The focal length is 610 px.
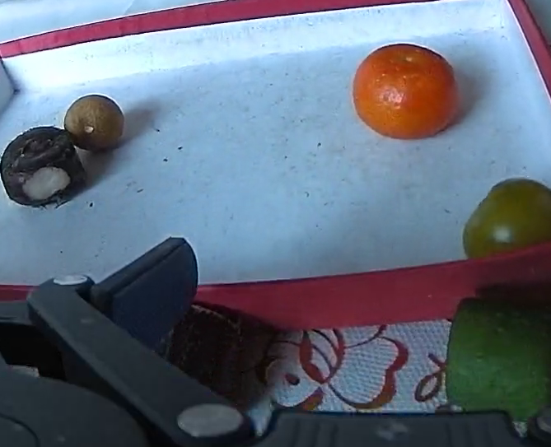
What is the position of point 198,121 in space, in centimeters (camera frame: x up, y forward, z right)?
(4.9, 30.0, -3.8)

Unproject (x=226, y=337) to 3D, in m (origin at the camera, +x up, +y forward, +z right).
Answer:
(-0.034, 0.180, -0.015)

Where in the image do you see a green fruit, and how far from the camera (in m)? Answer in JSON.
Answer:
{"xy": [517, 216], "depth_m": 0.171}

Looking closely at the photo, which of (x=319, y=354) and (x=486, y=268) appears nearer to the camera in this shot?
(x=486, y=268)

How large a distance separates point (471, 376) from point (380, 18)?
0.214 metres

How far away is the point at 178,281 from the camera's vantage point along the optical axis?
0.410ft

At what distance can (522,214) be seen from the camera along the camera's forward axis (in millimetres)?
171

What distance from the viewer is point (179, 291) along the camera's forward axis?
4.93 inches

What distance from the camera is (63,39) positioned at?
347mm

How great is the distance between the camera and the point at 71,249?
10.12 inches

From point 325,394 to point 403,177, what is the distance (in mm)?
97

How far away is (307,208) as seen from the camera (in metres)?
0.239

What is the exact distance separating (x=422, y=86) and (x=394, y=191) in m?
0.043

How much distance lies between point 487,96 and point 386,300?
5.04 inches

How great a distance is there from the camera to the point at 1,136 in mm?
339

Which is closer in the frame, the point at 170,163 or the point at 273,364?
the point at 273,364

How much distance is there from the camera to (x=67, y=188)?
0.278 meters

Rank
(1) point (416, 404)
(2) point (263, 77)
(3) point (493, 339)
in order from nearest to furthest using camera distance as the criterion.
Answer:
(3) point (493, 339) < (1) point (416, 404) < (2) point (263, 77)
